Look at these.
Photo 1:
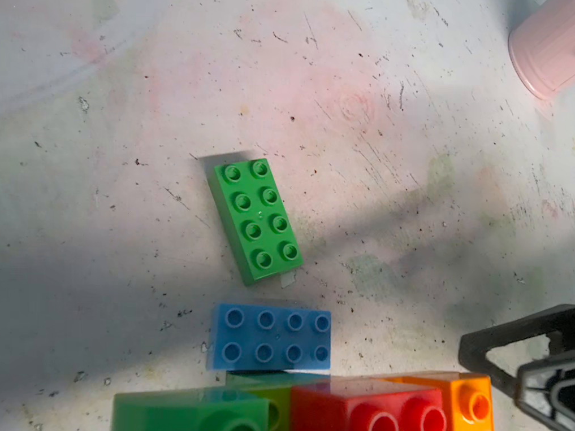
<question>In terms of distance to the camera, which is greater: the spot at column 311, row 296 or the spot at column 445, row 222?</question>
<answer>the spot at column 445, row 222</answer>
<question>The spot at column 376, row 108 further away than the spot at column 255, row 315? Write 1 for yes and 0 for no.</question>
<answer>1</answer>
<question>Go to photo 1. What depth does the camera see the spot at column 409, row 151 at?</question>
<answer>about 12.2 inches</answer>
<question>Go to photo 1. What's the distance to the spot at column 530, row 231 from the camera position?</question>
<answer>about 13.3 inches</answer>
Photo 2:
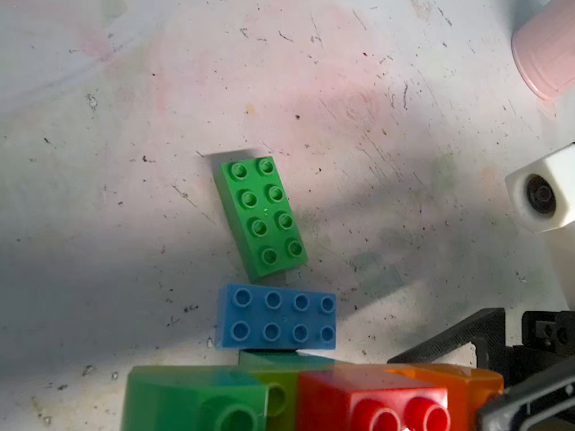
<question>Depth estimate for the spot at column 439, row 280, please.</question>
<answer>about 11.1 inches</answer>
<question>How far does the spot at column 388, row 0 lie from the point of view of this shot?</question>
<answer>about 14.0 inches</answer>
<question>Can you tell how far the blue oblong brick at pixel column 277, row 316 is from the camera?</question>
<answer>about 8.3 inches</answer>
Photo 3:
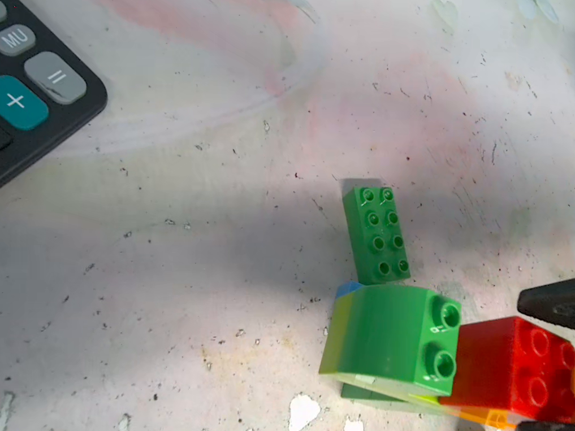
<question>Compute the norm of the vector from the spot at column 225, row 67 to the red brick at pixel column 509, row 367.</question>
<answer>about 9.6 inches</answer>
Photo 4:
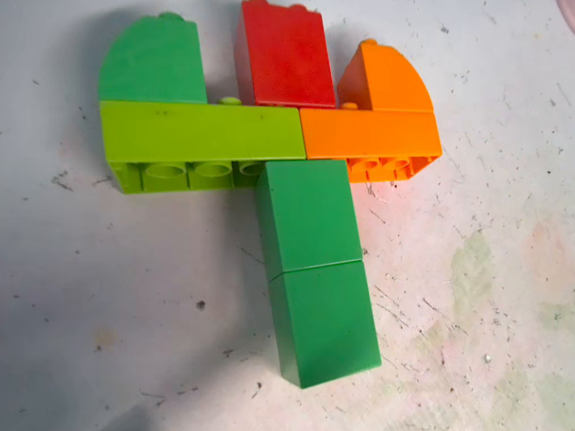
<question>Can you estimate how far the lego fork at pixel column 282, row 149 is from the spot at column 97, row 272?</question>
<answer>about 3.1 inches</answer>
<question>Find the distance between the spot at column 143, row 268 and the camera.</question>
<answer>about 6.2 inches</answer>
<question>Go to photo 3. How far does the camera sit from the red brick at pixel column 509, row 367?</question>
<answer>about 4.2 inches</answer>
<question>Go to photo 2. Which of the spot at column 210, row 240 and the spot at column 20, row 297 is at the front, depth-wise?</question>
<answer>the spot at column 20, row 297</answer>
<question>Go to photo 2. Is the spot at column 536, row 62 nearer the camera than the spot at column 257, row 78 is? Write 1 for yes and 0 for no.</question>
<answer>0</answer>
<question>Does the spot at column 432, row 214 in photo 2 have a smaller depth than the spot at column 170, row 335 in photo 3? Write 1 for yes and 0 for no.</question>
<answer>0</answer>
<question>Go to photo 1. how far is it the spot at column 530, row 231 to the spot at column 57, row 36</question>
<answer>about 15.2 inches</answer>
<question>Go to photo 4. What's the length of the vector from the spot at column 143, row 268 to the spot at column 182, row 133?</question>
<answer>about 2.1 inches</answer>
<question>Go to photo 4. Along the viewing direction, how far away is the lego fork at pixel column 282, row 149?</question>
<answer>about 5.7 inches</answer>
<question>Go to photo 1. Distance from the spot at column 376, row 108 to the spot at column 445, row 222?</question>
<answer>about 4.1 inches</answer>
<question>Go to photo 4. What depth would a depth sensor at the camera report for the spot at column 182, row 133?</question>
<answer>about 5.4 inches</answer>
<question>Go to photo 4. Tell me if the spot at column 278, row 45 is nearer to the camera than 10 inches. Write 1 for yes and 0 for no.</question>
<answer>1</answer>
